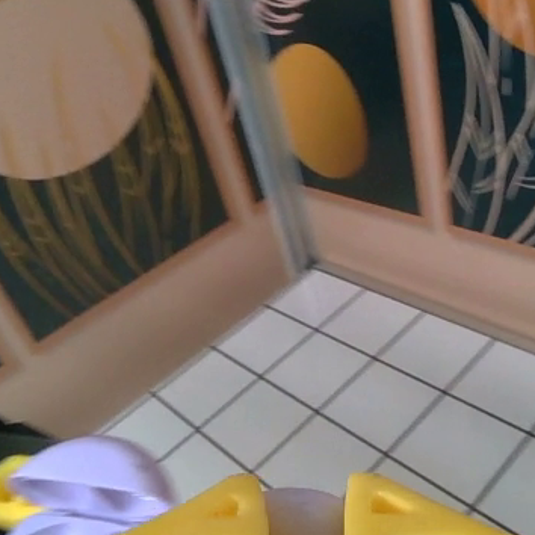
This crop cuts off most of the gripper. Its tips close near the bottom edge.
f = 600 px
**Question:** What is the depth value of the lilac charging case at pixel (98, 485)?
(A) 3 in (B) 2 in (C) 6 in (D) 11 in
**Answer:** (C)

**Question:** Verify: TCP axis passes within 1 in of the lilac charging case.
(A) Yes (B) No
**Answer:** (B)

